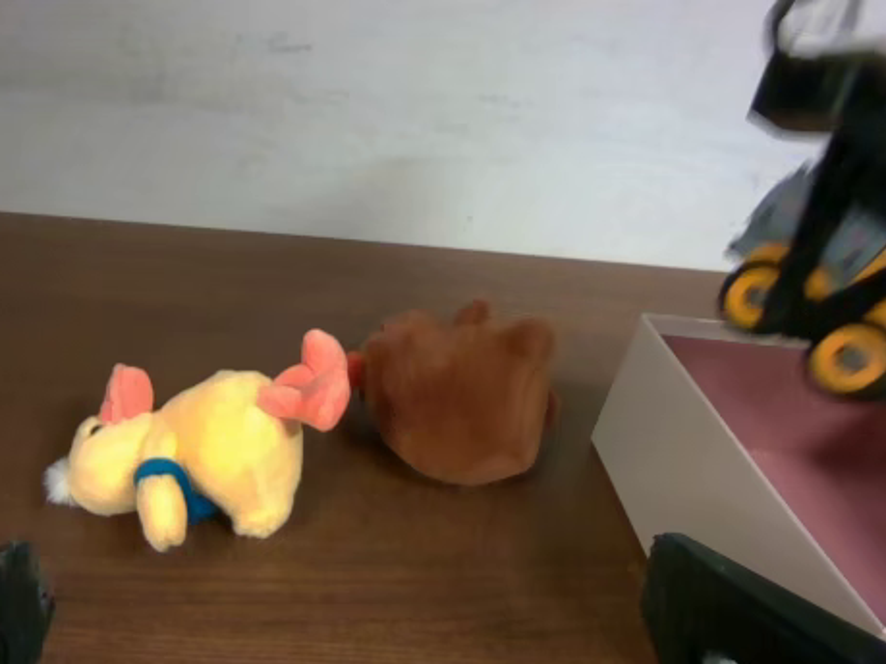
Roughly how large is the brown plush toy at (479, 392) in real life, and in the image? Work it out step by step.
Actual span ≈ 10.3 cm
Edge pixels: (363, 399), (552, 388)
Span in pixels = √((552 − 363)² + (399 − 388)²) = 189 px
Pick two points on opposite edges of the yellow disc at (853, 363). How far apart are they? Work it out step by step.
Actual span ≈ 2.4 cm
Edge pixels: (833, 332), (868, 385)
Span in pixels = √((868 − 833)² + (385 − 332)²) = 64 px
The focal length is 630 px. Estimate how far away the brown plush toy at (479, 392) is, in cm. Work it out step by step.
Distance = focal length × actual span ÷ span in pixels = 630 × 10.3 ÷ 189 = 34.3 cm
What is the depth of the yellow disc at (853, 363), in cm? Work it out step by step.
Distance = focal length × actual span ÷ span in pixels = 630 × 2.4 ÷ 64 = 23.6 cm
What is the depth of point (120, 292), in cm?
50.0
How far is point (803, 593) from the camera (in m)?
0.227
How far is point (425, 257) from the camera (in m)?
0.620
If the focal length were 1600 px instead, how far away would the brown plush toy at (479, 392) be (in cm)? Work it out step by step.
Distance = focal length × actual span ÷ span in pixels = 1600 × 10.3 ÷ 189 = 87.2 cm
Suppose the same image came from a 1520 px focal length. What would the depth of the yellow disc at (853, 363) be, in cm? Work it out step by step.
Distance = focal length × actual span ÷ span in pixels = 1520 × 2.4 ÷ 64 = 57.0 cm
